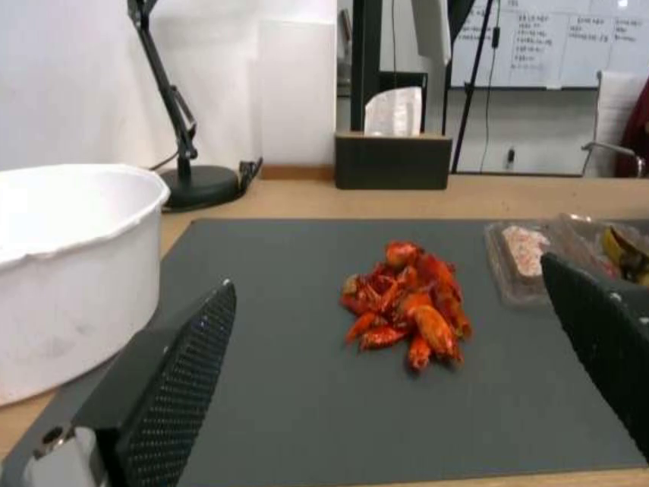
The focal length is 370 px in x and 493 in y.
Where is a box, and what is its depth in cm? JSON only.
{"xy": [369, 162], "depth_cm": 71.3}
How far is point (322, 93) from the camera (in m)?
0.74
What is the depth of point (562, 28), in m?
2.43
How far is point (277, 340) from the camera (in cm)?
33.2
